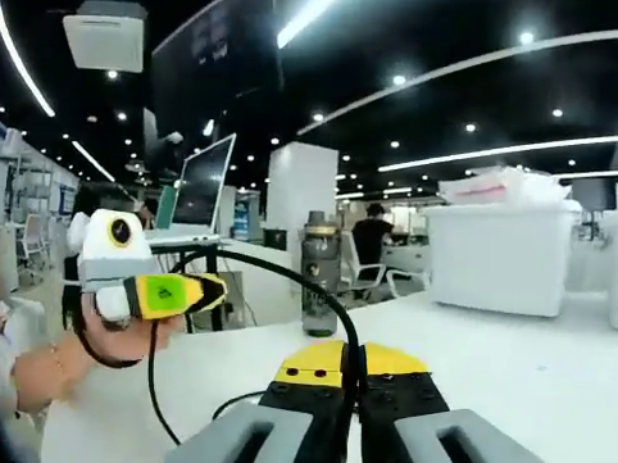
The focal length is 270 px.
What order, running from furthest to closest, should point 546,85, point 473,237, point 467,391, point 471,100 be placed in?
point 471,100 → point 546,85 → point 473,237 → point 467,391

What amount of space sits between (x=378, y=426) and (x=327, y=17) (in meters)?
2.988

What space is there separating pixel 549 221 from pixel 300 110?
13.791ft

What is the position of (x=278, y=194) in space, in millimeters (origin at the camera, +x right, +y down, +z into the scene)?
(-561, -673, 4949)

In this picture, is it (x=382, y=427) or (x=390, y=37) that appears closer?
(x=382, y=427)

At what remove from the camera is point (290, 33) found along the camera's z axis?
6.247ft

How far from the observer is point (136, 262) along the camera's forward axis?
21.7 cm

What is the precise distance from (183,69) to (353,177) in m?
5.178

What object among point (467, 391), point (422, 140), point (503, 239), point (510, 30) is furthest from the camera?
point (422, 140)

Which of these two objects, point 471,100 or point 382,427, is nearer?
point 382,427

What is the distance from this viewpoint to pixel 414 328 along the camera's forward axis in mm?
512

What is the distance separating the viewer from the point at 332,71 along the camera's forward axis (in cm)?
301.0

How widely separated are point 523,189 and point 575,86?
11.657ft

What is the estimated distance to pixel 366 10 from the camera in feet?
6.317

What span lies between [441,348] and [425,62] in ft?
10.402

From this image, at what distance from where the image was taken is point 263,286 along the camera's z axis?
209.5cm

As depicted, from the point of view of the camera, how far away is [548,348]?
0.297 m

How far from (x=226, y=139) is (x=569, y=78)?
12.486ft

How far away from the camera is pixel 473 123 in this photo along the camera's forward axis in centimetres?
351.8

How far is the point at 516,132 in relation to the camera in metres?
3.361

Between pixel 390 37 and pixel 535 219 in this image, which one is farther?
pixel 390 37

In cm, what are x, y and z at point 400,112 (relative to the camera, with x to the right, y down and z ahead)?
(137.9, -186.4, 375.9)

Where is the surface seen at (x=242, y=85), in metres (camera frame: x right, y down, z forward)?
(-0.176, -0.347, 0.582)
